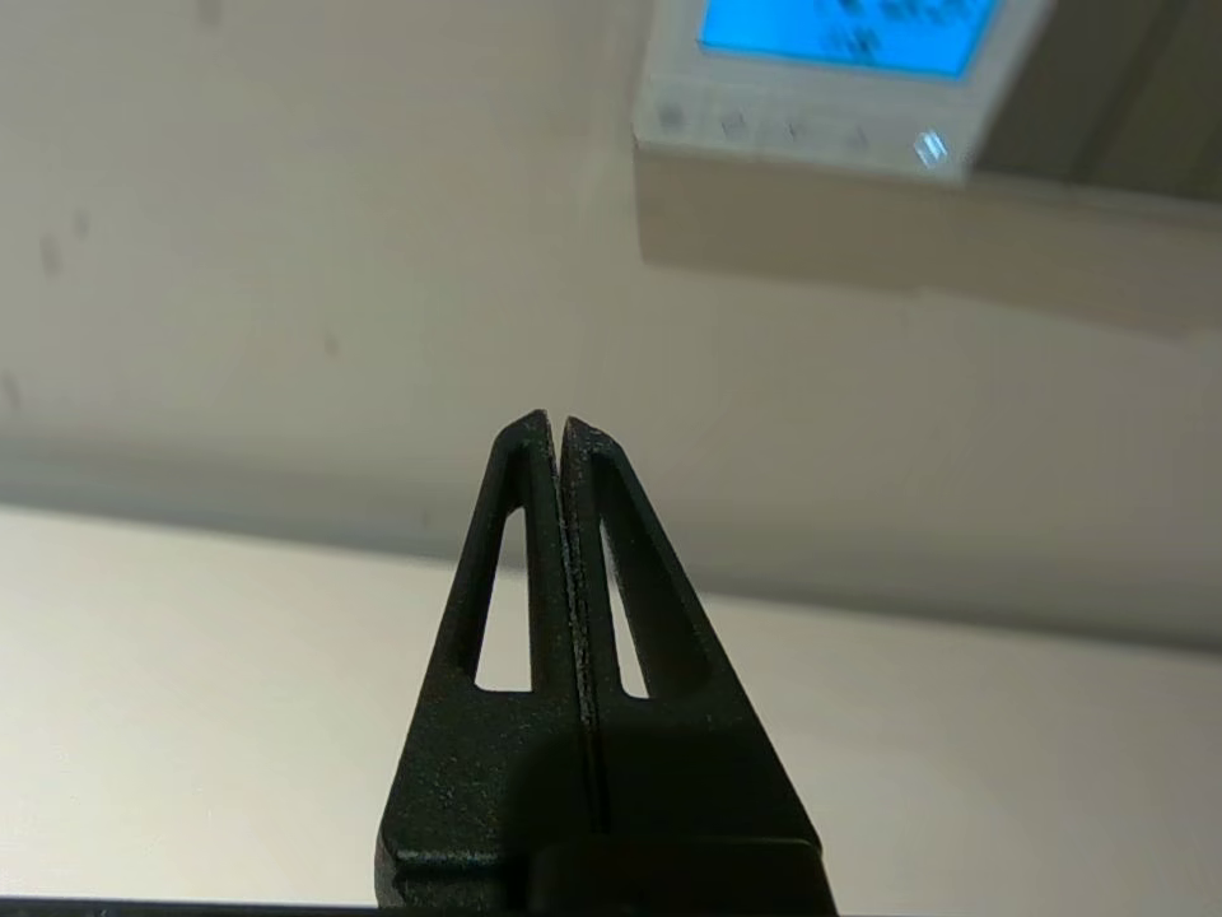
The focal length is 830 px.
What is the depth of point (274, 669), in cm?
29.4
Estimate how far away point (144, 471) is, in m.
0.350
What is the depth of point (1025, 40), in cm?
19.2
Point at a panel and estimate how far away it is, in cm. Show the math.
Location: (831, 77)
Edge pixels: (637, 92), (1007, 92)
Span in the image = 1007 - 637 = 370 px
Real span ~ 8.9 cm
Depth = focal length * real span / span in the image = 830 * 8.9 / 370 = 20.0 cm
